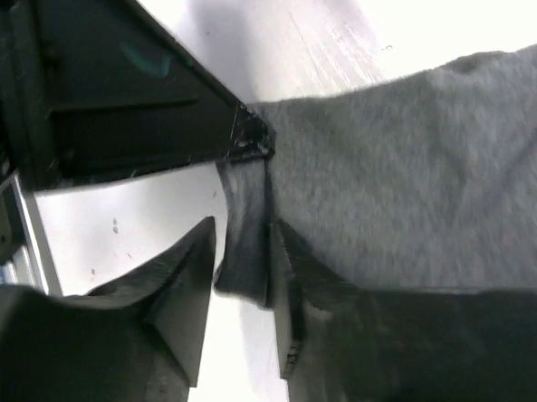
Query: how much distance between gripper fingers and the fabric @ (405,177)
Report lengths in inches. Round it.
Result: 3 inches
